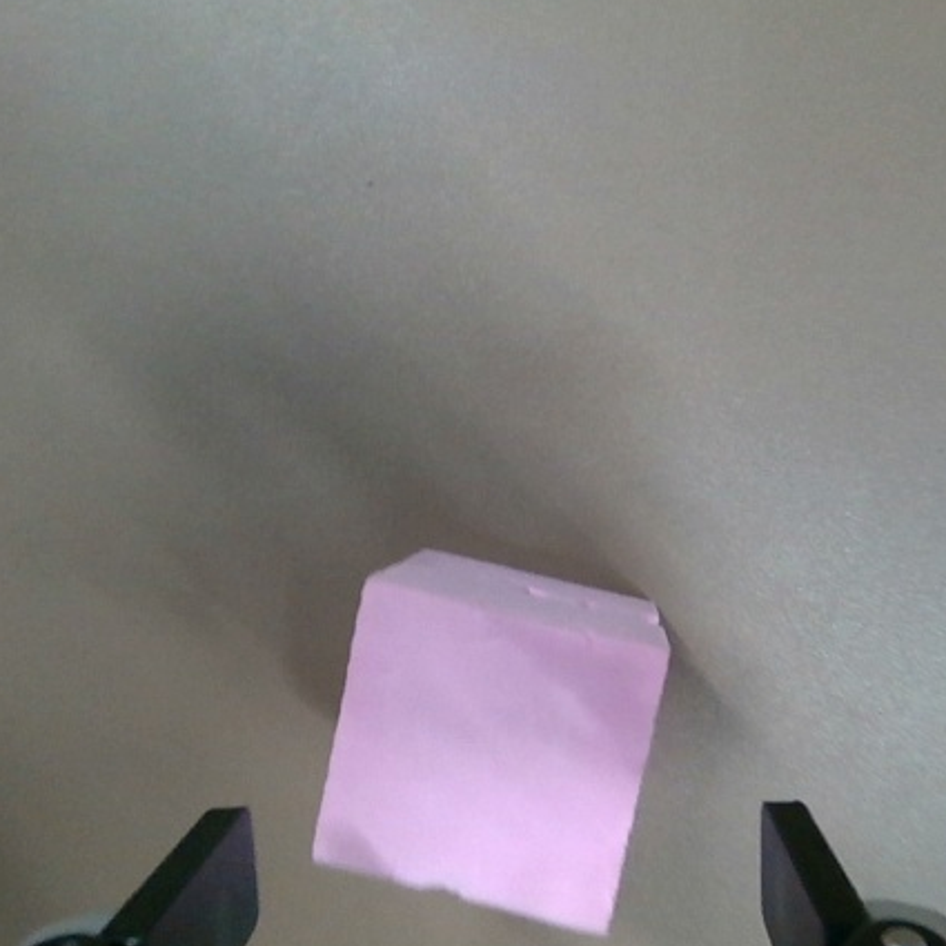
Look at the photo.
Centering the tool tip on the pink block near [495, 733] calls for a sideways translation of 3 millimeters to the left.
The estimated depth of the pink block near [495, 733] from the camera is 168 millimeters.
